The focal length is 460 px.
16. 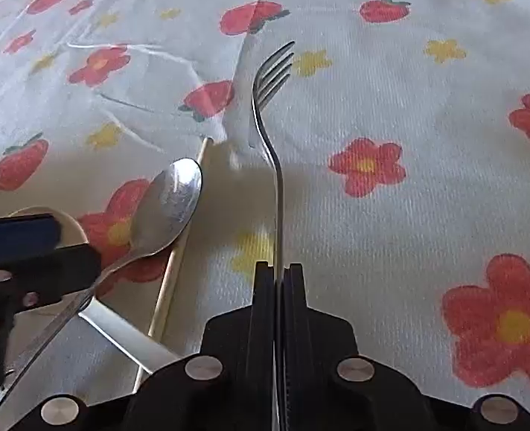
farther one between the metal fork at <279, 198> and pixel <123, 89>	pixel <123, 89>
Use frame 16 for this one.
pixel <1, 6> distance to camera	57.7 cm
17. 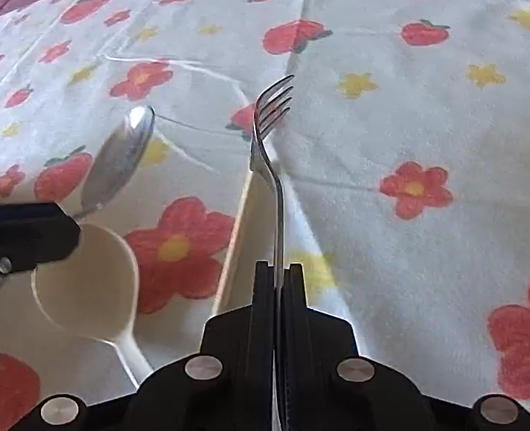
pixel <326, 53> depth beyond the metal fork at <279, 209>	8.4 cm
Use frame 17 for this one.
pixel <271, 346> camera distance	9.4 cm
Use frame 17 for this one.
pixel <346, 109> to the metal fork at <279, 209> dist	8.3 cm
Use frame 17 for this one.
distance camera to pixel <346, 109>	26.2 cm
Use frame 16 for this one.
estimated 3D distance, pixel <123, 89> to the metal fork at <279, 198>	16.3 cm
